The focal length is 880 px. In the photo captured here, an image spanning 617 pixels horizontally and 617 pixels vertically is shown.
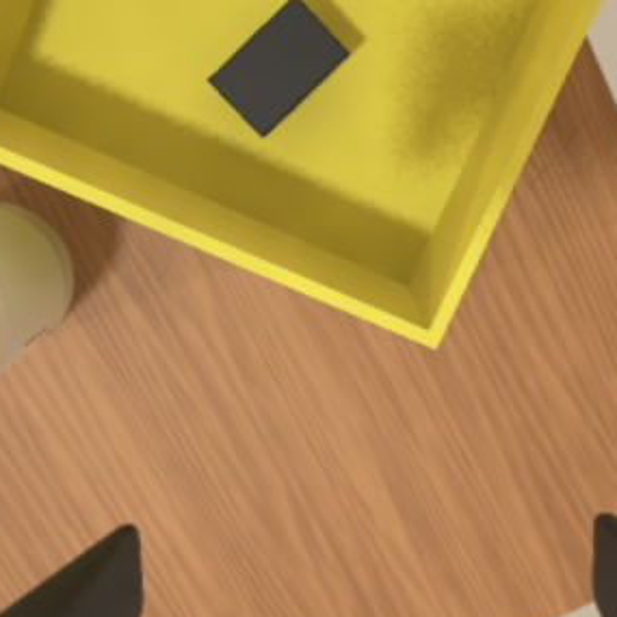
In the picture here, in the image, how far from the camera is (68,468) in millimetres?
401

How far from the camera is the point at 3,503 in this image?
0.405m

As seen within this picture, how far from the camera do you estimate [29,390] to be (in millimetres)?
393

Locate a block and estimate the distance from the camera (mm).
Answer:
[278, 66], 329 mm

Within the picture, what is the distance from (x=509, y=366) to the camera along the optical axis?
388 millimetres

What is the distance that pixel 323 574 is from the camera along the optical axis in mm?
411

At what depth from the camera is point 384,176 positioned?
1.203 ft

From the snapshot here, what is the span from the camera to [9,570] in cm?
41.2

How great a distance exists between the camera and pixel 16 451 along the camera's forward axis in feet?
1.311
